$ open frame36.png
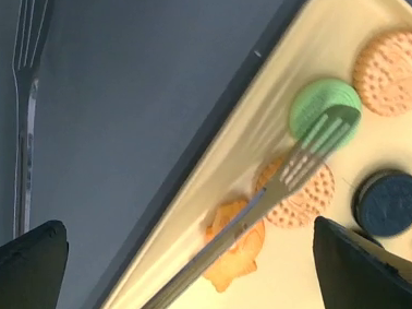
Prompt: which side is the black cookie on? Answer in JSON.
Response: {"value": "right"}

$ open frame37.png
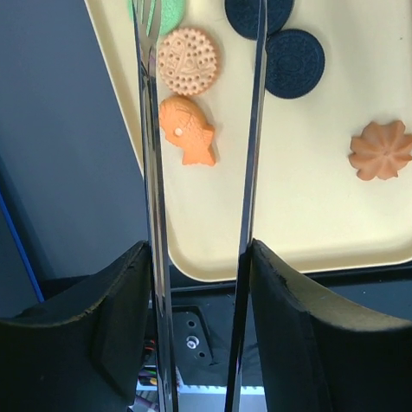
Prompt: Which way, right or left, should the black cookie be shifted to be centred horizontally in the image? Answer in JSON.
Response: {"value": "left"}

